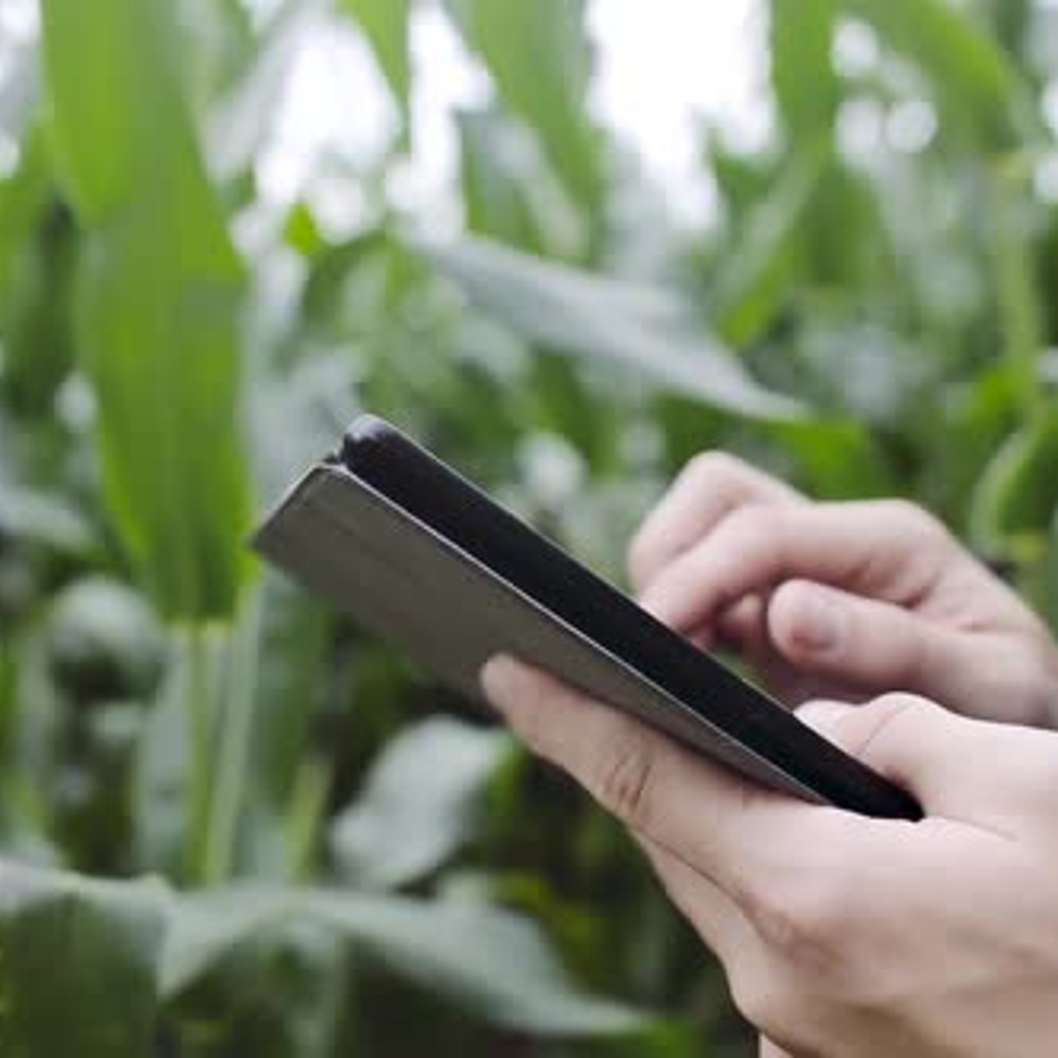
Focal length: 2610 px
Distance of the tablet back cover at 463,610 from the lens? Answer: 0.710 metres
